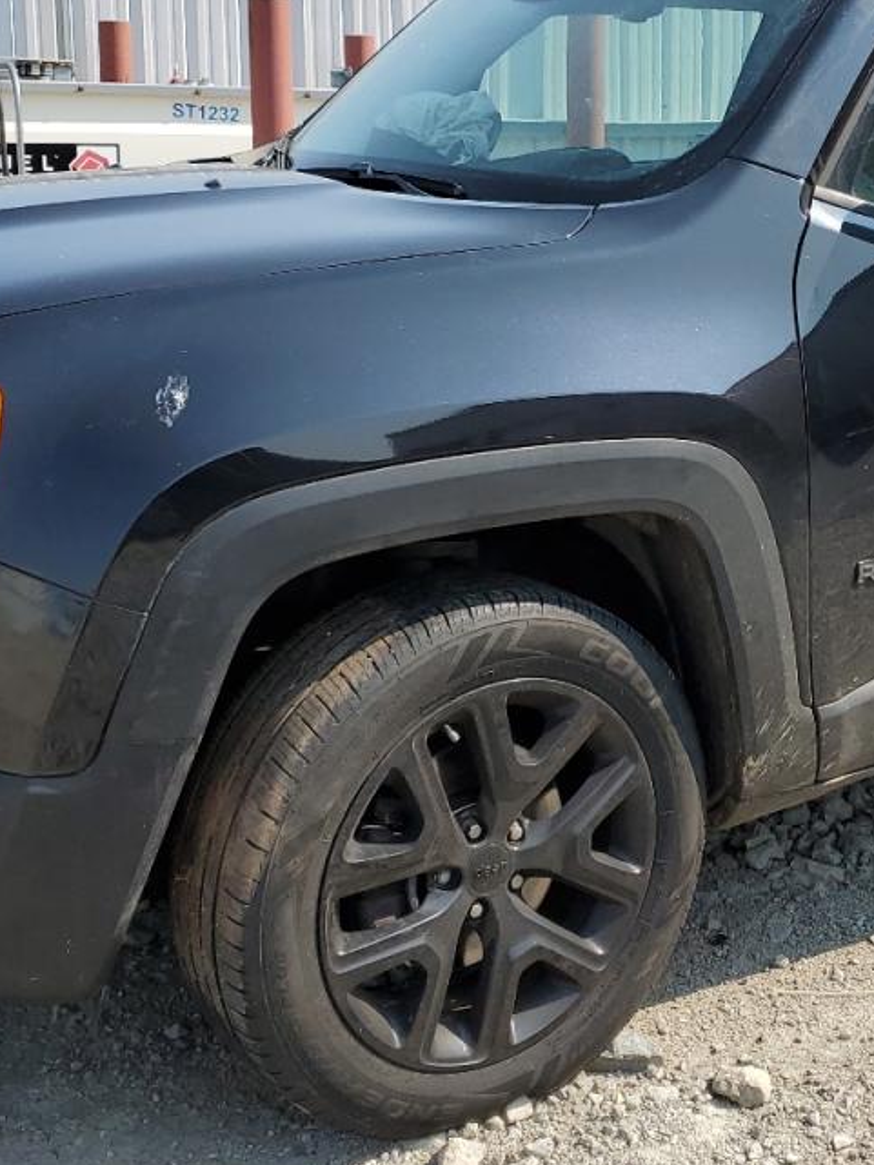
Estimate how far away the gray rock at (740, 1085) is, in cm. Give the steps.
Edges: (706, 1087), (774, 1087)
Actual size ≈ 10.7 cm
Apparent size = 774 − 706 = 68 px
Focal length ≈ 1910 px
Depth = focal length × actual size ÷ apparent size = 1910 × 10.7 ÷ 68 = 300.5 cm
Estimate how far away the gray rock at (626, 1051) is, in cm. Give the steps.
Edges: (595, 1060), (661, 1061)
Actual size ≈ 10.6 cm
Apparent size = √((661 − 595)² + (1061 − 1060)²) = 66 px
Depth = focal length × actual size ÷ apparent size = 1910 × 10.6 ÷ 66 = 306.8 cm
